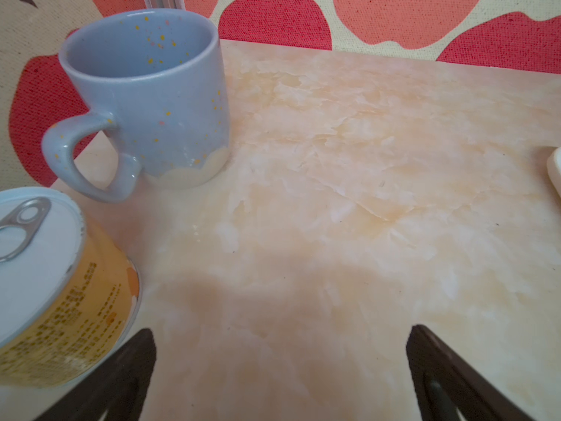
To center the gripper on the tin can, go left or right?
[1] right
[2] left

[2] left

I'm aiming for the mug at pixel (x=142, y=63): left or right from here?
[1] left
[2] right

[1] left

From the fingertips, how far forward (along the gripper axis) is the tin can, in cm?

0.8 centimetres.

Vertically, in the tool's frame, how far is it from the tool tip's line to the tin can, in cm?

1.2 centimetres up.

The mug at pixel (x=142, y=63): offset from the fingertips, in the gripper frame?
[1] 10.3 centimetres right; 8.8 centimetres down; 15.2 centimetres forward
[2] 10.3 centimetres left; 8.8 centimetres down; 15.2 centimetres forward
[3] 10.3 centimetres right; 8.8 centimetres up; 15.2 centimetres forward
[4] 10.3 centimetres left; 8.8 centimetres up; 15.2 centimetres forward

[4] 10.3 centimetres left; 8.8 centimetres up; 15.2 centimetres forward

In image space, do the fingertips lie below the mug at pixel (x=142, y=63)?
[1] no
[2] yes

[2] yes

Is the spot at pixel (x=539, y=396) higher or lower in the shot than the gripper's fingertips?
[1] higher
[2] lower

[2] lower

